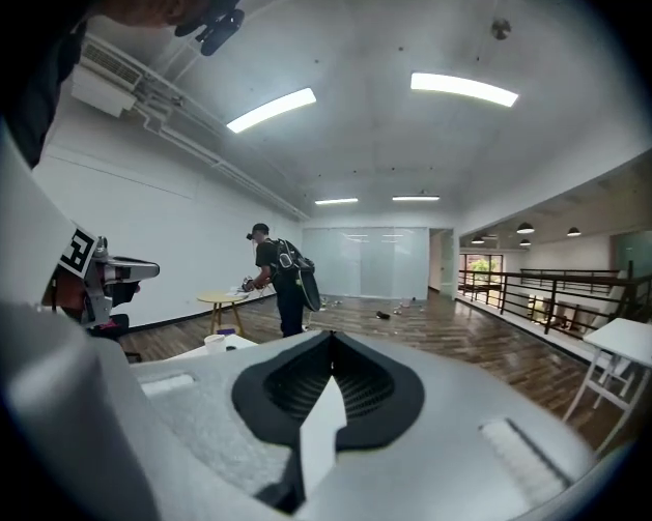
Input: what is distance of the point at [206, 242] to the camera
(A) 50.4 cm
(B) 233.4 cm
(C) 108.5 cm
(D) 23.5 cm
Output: (B)
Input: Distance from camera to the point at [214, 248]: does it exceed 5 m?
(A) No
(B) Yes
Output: (A)
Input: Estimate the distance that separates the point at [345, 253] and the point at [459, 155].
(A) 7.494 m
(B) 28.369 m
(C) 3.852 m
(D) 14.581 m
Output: (C)
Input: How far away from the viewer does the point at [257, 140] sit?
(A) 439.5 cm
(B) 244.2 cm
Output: (B)
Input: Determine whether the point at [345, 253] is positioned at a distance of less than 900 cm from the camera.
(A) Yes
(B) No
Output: (A)
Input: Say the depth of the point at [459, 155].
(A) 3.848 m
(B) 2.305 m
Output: (B)
